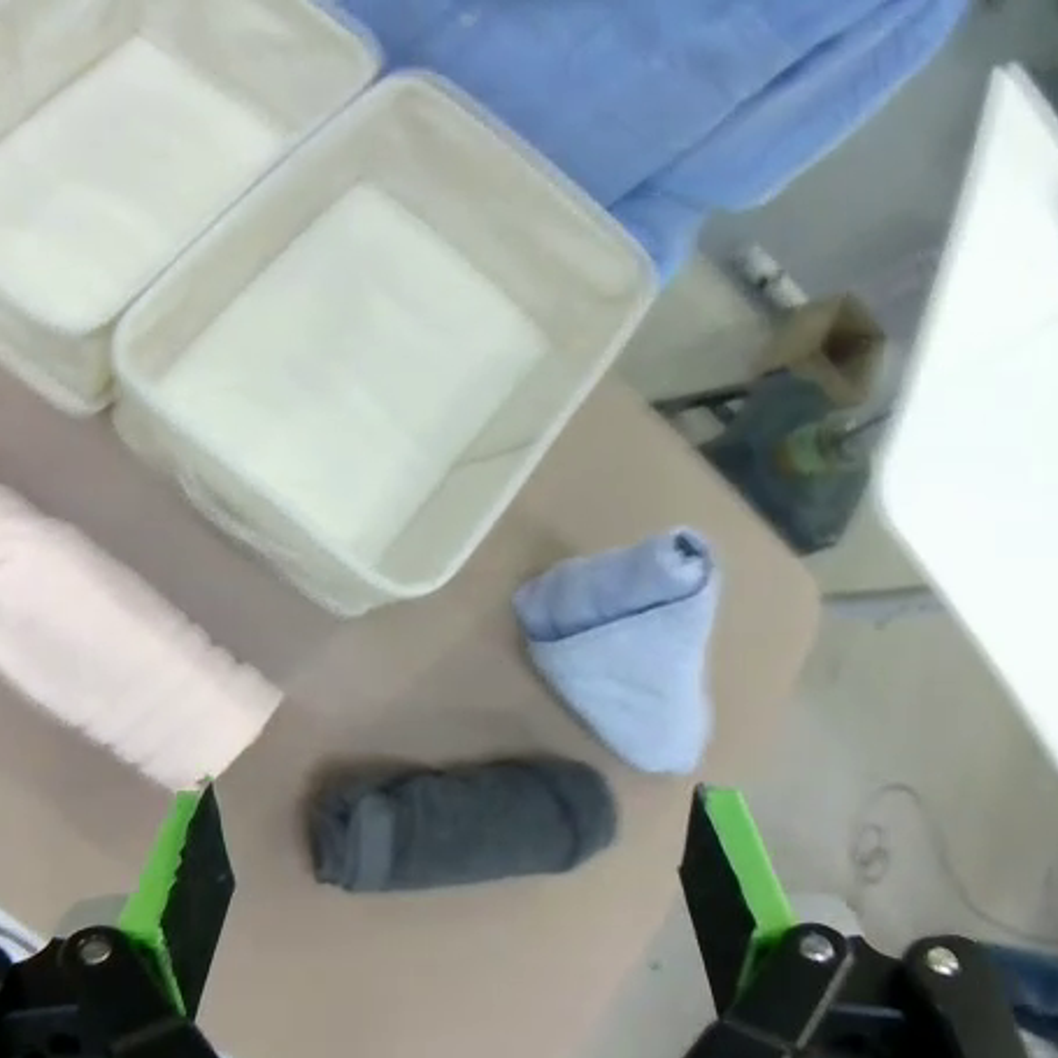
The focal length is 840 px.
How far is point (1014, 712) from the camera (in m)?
2.276
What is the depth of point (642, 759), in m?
0.611
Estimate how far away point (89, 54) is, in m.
0.508
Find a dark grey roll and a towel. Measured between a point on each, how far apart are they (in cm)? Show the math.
Dark grey roll: at (475, 824), depth ~ 51.1 cm
Towel: at (73, 628), depth ~ 43.9 cm
Offset in the image plane ~ 25.8 cm
Depth offset = 51.1 - 43.9 = 7.2 cm
Straight-line distance = sqrt(offset in the image plane**2 + depth offset**2) = sqrt(25.8**2 + 7.2**2) = 26.8 cm
